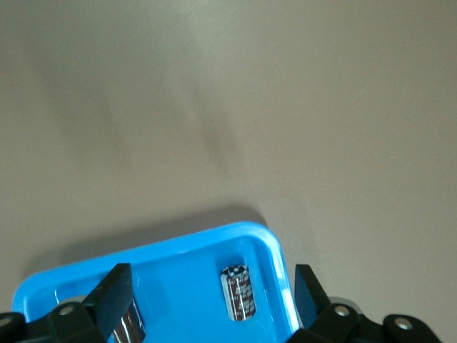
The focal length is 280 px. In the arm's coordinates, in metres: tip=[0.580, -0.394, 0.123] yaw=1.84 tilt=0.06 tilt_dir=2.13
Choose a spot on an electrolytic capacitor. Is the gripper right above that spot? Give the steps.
Electrolytic capacitor: at (235, 278)
Spot straight below the gripper: (213, 233)
Gap right in the picture ≈ 0.021 m
Gap up in the picture ≈ -0.045 m
Picture right, in the arm's axes = (cos(yaw), sin(yaw)) = (cos(1.84), sin(1.84)) = (-0.266, 0.964)
Picture up, in the arm's axes = (-sin(yaw), cos(yaw)) = (-0.964, -0.266)
Move = gap right * picture right + gap up * picture up = 0.021 * (-0.266, 0.964) + (-0.045) * (-0.964, -0.266) = (0.038, 0.032) m
Goal = tip + move = (0.580, -0.394) + (0.038, 0.032) = (0.618, -0.362) m
Length of the move = sqrt(0.038^2 + 0.032^2) = 0.050 m
Lined up (within 0.02 m)? 0.050 >= 0.02, so no
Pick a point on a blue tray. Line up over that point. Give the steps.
Blue tray: at (178, 293)
Spot straight below the gripper: (213, 233)
Gap right in the picture ≈ -0.039 m
Gap up in the picture ≈ -0.072 m
Picture right, in the arm's axes = (cos(yaw), sin(yaw)) = (cos(1.84), sin(1.84)) = (-0.266, 0.964)
Picture up, in the arm's axes = (-sin(yaw), cos(yaw)) = (-0.964, -0.266)
Move = gap right * picture right + gap up * picture up = -0.039 * (-0.266, 0.964) + (-0.072) * (-0.964, -0.266) = (0.080, -0.018) m
Goal = tip + move = (0.580, -0.394) + (0.080, -0.018) = (0.660, -0.412) m
Length of the move = sqrt(0.080^2 + (-0.018)^2) = 0.082 m
Lined up before the move (within 0.02 m)? 0.082 >= 0.02, so no
